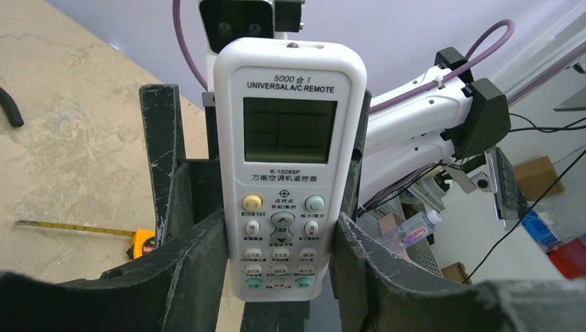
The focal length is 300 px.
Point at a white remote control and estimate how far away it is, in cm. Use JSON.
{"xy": [289, 83], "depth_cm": 9.2}
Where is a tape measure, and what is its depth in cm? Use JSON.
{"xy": [143, 236], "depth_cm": 36.3}
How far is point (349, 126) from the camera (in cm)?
10.2
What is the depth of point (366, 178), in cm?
41.6
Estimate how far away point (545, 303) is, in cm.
3.2
